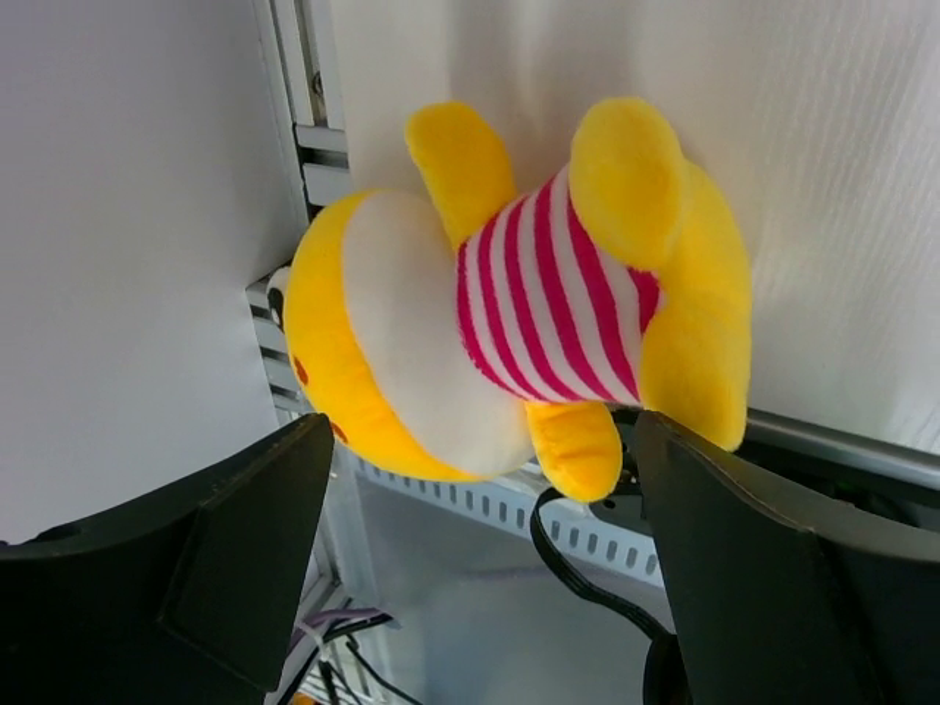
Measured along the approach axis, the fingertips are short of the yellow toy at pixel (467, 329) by 4.6 cm.
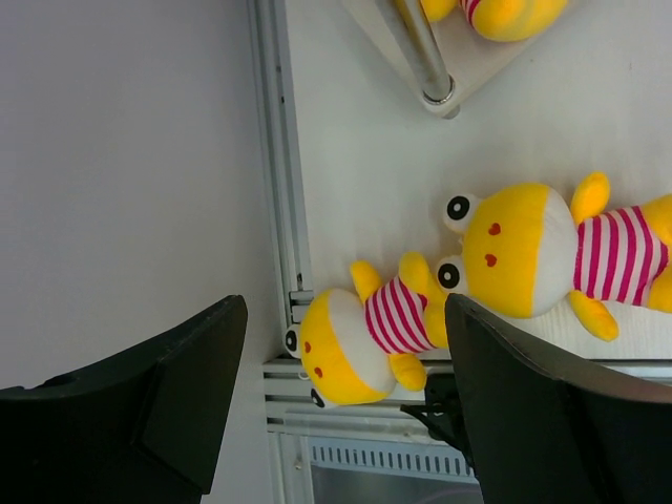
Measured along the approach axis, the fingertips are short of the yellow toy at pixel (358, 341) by 11.5 cm.
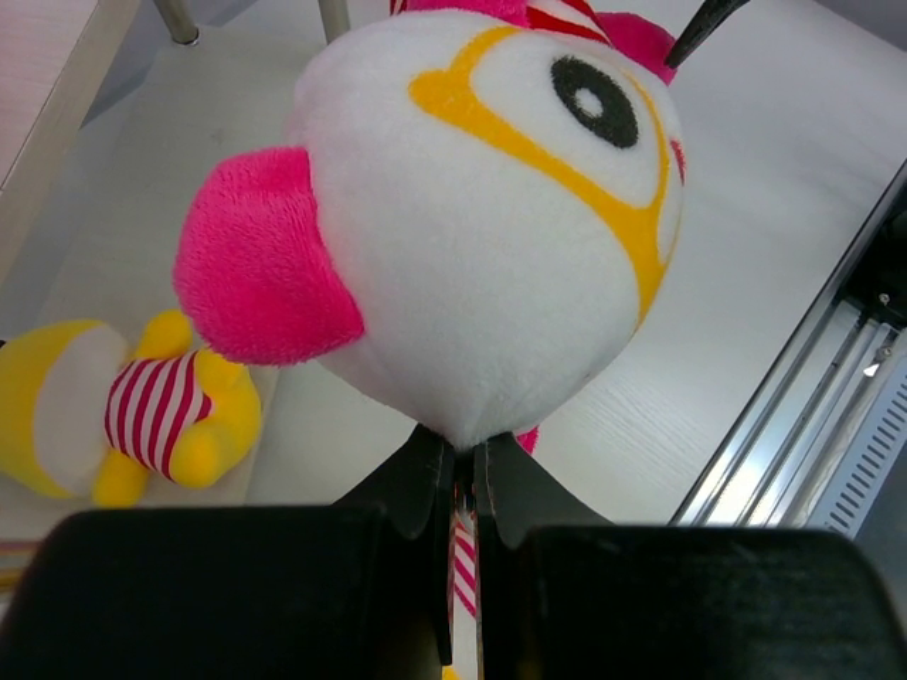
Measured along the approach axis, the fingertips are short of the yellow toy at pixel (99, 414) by 11.0 cm.
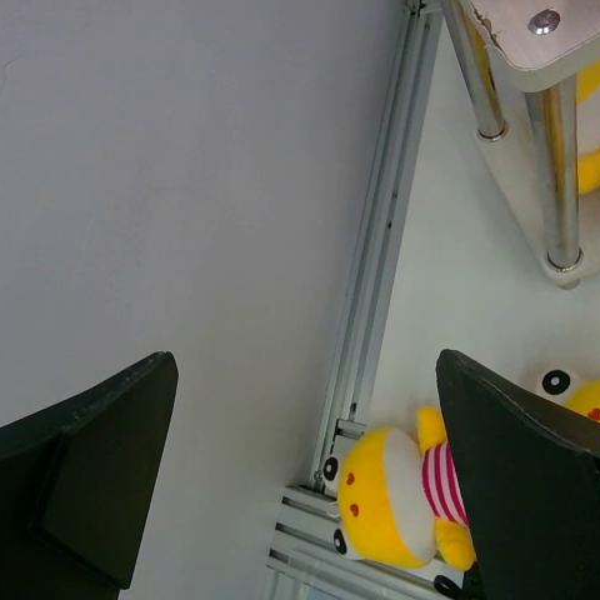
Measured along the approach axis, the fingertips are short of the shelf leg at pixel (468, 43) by 33.0 cm.
